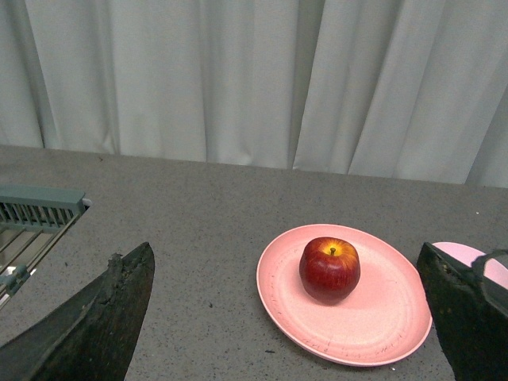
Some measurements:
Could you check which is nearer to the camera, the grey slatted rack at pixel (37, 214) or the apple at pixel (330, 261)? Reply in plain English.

In this photo, of the grey slatted rack at pixel (37, 214) and the apple at pixel (330, 261), the one closer to the camera is the apple.

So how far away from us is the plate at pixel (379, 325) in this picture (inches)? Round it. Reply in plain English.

The camera is separated from the plate at pixel (379, 325) by 16 in.

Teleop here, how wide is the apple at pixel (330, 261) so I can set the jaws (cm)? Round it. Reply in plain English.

From the image, the width of the apple at pixel (330, 261) is estimated at 7 cm.

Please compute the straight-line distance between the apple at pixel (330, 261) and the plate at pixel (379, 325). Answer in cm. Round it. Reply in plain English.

The real-world distance between the apple at pixel (330, 261) and the plate at pixel (379, 325) is approximately 11 cm.

